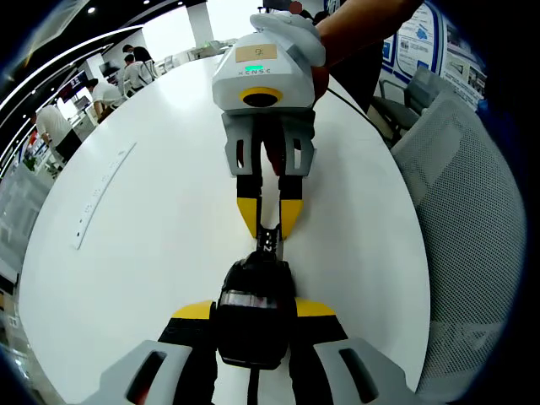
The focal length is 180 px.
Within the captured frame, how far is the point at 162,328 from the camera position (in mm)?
150

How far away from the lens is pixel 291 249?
189 mm

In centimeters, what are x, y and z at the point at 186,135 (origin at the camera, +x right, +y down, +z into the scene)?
(-15.6, -16.6, 33.4)

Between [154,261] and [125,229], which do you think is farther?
[125,229]

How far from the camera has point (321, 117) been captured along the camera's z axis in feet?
1.06

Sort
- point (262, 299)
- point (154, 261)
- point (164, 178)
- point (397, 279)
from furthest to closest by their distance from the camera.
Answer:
point (164, 178), point (154, 261), point (397, 279), point (262, 299)

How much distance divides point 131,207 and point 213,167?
159 millimetres

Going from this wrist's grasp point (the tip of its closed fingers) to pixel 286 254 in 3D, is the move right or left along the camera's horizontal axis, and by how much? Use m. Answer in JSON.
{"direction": "right", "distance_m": 0.024}

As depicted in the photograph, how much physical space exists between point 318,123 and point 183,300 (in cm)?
36.8

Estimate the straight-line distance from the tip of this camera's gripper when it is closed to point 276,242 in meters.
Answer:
0.08

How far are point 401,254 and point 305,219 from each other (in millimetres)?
134

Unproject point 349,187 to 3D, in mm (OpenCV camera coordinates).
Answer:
(123, -35, 223)

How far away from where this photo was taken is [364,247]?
178 mm

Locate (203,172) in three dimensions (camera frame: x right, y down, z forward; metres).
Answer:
(-0.088, -0.064, 0.265)

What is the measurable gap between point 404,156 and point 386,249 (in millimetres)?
209

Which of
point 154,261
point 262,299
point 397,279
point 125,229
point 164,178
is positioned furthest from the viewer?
point 164,178

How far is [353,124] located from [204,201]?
328 mm

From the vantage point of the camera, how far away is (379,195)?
212mm

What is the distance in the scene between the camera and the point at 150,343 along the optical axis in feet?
0.16

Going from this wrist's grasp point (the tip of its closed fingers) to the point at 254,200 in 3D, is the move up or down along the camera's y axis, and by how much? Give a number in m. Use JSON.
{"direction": "up", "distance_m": 0.072}

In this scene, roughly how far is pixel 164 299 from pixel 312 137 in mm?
235

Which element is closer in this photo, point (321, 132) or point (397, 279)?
point (397, 279)

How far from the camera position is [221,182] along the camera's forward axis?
249 mm

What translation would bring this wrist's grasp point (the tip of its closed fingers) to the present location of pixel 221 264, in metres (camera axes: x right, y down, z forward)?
(-0.046, -0.003, 0.072)

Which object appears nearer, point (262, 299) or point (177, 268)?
point (262, 299)

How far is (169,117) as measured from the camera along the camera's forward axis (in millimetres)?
412

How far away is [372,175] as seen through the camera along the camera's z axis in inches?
9.11
